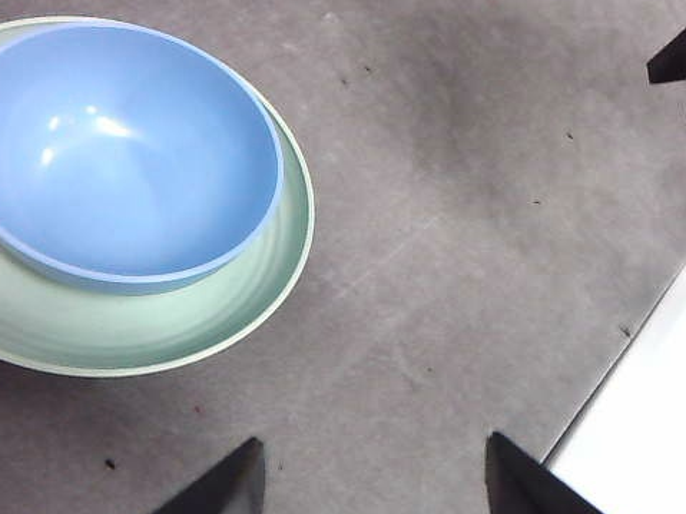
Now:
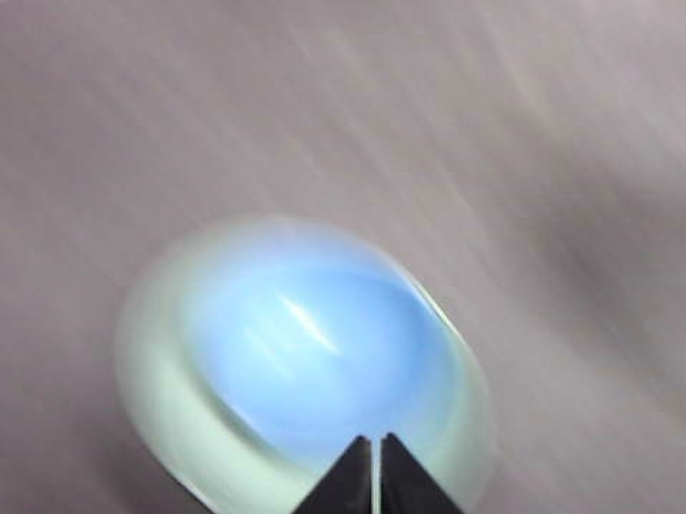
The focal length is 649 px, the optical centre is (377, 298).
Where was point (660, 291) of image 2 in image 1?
[525, 121]
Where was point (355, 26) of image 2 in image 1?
out of view
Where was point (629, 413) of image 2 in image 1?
[480, 250]
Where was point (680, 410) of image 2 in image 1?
[530, 248]
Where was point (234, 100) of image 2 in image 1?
out of view
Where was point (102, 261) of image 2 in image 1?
out of view
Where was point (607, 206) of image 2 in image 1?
[481, 19]
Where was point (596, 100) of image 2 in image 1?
out of view
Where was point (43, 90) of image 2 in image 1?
out of view
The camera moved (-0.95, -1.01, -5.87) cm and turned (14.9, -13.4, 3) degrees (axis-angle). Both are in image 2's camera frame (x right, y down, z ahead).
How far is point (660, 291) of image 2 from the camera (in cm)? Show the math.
Same point in image 1: (525, 121)
Lens distortion: small
Without the rotation = (525, 121) rotated by (-14.9, 13.4, -3) degrees = (682, 276)
Shift in x = 682 - 660 = 22 px
Pixels from centre = 682 - 377 = 305 px
Depth = (focal length × move right - pixels from centre × move ahead) / shift = (649 × (-0.95) - 305 × (-5.87)) / 22 = (-616.55 - (-1790.35)) / 22 = 1173.8 / 22 = 53.4 cm
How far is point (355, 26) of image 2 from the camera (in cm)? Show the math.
Same point in image 1: out of view, so can't triangulate
Depth ≈ 71.1 cm
